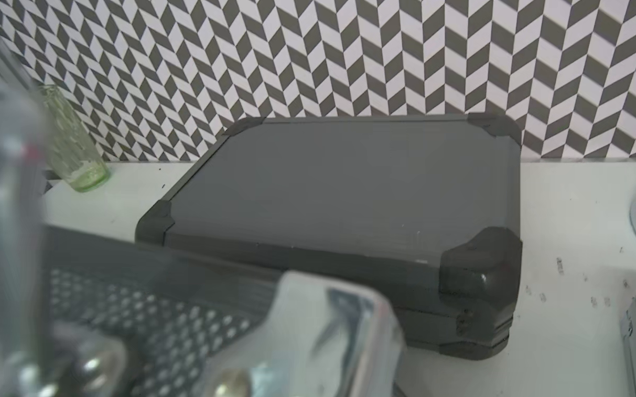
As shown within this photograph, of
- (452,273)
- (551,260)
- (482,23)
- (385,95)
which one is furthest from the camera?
(385,95)

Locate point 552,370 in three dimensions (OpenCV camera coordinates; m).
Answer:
(0.182, 0.124, 0.256)

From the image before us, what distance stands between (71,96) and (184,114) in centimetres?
21.7

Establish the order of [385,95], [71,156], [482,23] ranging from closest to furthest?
[482,23] → [385,95] → [71,156]

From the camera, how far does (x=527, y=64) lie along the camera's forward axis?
40.7 centimetres

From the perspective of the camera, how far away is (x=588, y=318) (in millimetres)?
284

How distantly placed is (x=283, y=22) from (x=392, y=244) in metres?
0.335

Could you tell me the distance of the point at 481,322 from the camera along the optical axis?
0.741ft

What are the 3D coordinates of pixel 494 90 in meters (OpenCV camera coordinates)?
(0.214, -0.119, 0.434)

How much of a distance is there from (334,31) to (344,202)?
10.21 inches

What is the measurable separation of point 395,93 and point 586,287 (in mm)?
297

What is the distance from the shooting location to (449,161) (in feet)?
0.977

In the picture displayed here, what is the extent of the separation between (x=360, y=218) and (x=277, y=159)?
0.409 feet

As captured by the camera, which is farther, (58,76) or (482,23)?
(58,76)

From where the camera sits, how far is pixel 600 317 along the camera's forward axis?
0.282 metres

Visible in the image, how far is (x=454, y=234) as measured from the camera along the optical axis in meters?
0.243

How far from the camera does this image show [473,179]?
27.7cm

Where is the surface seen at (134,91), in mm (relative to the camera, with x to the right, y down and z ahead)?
(-293, -157, 593)

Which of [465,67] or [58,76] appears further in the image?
[58,76]

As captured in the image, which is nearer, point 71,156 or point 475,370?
point 475,370

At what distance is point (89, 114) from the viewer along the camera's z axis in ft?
2.139

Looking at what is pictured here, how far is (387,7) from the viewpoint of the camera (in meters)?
0.420

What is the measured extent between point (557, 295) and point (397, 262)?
0.181 meters
